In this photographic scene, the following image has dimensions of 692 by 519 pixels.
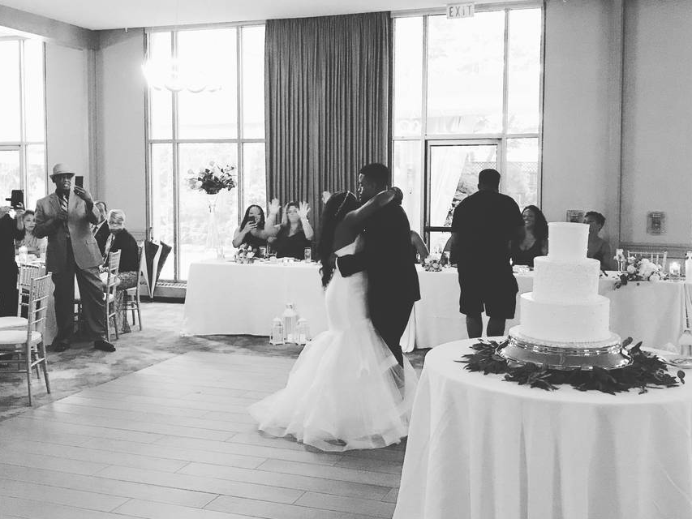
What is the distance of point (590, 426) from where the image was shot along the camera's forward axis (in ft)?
8.23

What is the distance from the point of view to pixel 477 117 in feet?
32.6

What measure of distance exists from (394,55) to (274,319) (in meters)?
4.14

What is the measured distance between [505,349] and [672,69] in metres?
7.09

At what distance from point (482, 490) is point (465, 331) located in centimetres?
478

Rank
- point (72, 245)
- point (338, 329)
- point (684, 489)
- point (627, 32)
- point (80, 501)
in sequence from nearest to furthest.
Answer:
point (684, 489) → point (80, 501) → point (338, 329) → point (72, 245) → point (627, 32)

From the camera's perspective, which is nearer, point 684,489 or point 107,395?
point 684,489

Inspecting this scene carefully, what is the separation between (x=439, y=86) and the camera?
10074 mm

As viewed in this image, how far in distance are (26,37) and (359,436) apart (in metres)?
9.00

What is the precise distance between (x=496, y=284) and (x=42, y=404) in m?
3.49

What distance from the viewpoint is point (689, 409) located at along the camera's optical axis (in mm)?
2570

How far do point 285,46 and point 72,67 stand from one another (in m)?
3.45

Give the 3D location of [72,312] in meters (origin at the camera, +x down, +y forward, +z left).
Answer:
(0.54, 7.79, 2.76)

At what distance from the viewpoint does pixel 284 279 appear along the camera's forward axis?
805 cm

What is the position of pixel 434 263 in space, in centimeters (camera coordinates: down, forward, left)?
(4, 756, -87)

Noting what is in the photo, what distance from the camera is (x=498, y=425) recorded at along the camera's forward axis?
2627 millimetres

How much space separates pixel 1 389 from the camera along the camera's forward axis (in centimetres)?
606

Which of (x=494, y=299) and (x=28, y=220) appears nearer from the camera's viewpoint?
(x=494, y=299)

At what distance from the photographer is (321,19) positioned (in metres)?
10.2

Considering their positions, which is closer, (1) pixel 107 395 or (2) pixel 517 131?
(1) pixel 107 395

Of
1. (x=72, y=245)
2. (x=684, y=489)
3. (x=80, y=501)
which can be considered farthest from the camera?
(x=72, y=245)

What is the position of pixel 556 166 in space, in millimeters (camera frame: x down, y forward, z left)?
(-1144, 9483, -2587)

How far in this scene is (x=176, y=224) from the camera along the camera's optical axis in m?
11.4
